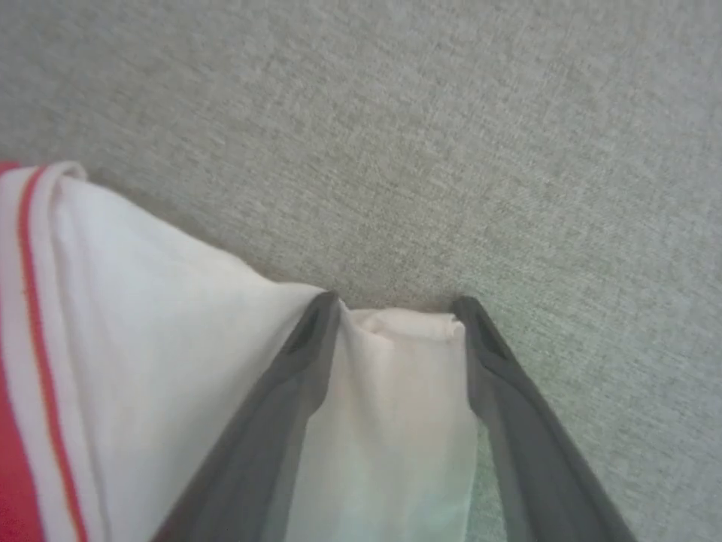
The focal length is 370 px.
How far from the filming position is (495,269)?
93mm

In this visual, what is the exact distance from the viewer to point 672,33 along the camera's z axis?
101 mm

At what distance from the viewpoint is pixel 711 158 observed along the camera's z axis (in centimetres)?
10.2

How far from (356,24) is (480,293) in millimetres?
74

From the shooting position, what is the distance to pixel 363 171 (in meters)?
0.090

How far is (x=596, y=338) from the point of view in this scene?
0.315 feet

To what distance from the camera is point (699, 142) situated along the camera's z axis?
0.101 meters

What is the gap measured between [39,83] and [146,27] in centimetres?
2.7

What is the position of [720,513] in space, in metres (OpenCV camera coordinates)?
(0.110, 0.074, 0.102)

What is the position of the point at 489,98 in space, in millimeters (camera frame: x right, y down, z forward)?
(34, -45, 94)

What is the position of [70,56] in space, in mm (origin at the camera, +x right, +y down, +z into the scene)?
(-66, -48, 85)

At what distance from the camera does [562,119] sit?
0.316 feet

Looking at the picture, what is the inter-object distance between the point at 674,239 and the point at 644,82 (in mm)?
46

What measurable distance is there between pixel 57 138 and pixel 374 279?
78 mm

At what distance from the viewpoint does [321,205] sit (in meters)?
0.089

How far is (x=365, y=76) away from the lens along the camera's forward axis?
0.091 metres

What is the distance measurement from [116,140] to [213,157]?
0.021 meters
